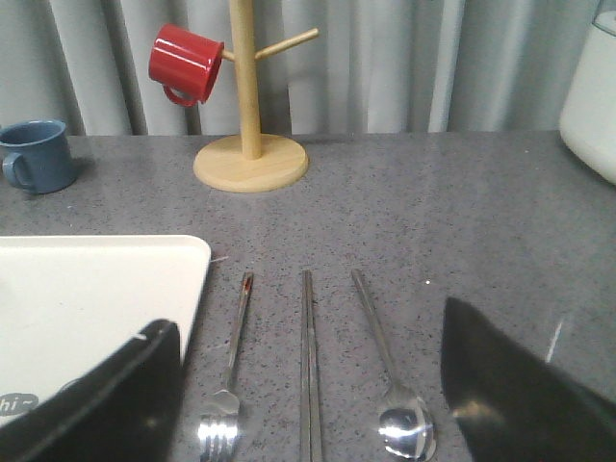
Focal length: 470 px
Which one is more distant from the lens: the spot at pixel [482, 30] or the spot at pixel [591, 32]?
My answer is the spot at pixel [482, 30].

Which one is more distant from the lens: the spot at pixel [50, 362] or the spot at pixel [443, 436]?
My answer is the spot at pixel [50, 362].

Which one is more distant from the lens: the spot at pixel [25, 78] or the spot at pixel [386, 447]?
My answer is the spot at pixel [25, 78].

